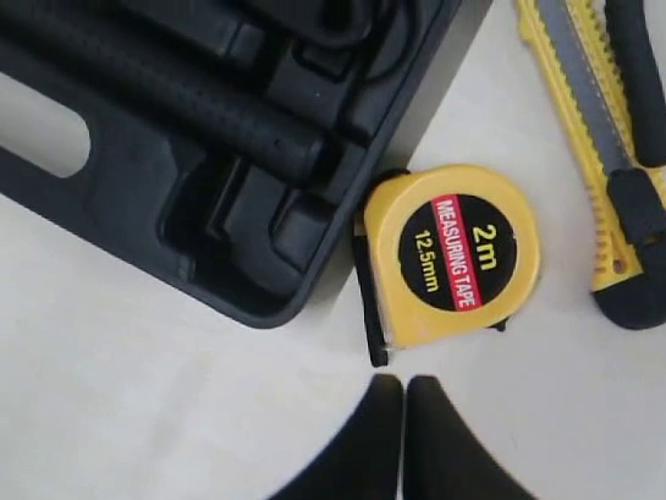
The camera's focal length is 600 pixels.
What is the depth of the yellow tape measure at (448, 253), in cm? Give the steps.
Real size: about 6.5 cm
Edges: (360, 267), (537, 239)
Size in pixels = sqrt((537 - 360)^2 + (267 - 239)^2) = 179 px
Distance = focal length * real size / size in pixels = 600 * 6.5 / 179 = 21.8 cm
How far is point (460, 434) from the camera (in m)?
0.092
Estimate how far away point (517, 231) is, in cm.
20.6
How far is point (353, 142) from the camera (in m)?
0.212
